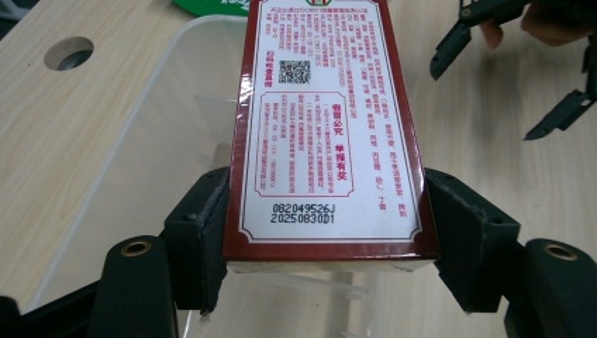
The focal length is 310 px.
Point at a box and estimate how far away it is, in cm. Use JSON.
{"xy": [330, 209], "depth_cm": 7.6}
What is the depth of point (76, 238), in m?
0.134
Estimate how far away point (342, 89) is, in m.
0.093
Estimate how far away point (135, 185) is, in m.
0.167
